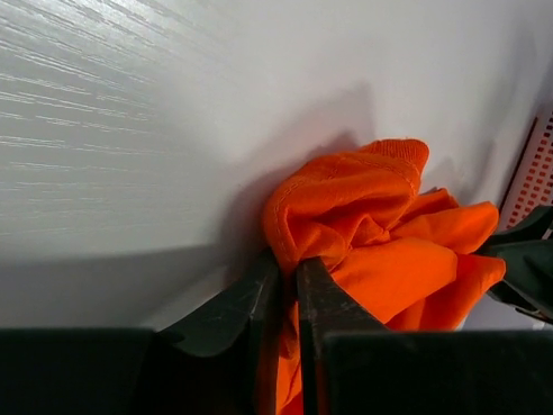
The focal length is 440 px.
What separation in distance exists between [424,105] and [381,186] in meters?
0.093

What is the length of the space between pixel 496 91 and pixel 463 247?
14.1 centimetres

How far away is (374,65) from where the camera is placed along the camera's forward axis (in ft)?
0.534

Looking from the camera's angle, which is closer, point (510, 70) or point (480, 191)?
point (510, 70)

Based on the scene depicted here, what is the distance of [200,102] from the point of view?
0.336 ft

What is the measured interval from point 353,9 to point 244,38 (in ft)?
0.166

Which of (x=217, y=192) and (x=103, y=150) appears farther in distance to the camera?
(x=217, y=192)

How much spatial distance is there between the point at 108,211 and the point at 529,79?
0.486 meters

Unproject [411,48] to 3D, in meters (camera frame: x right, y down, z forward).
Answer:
(0.058, -0.068, 0.184)

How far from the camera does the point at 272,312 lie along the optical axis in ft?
0.350

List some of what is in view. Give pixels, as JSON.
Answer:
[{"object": "orange t-shirt", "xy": [393, 223]}]

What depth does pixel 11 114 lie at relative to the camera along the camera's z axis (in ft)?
0.238

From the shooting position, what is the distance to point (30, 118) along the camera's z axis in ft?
0.246

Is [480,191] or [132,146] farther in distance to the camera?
[480,191]

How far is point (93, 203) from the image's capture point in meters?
0.090

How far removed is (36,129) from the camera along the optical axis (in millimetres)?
76

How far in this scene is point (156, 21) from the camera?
0.086 m

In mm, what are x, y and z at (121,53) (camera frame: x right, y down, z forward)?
(-28, -28, 83)
